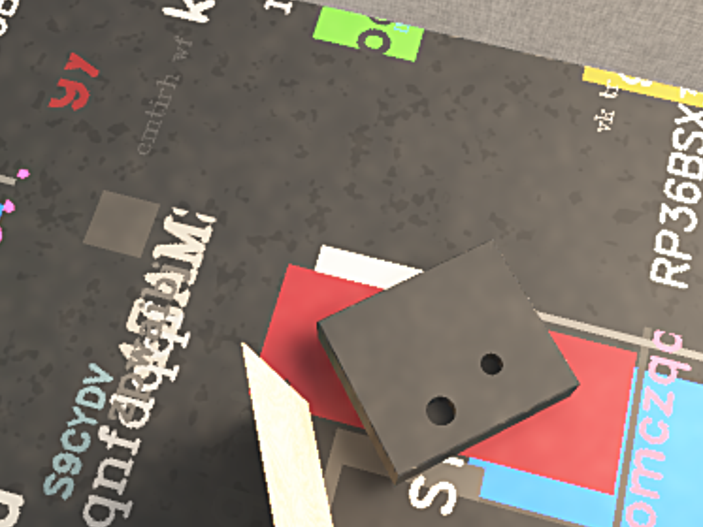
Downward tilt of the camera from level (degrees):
68 degrees
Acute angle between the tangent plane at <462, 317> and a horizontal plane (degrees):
0 degrees
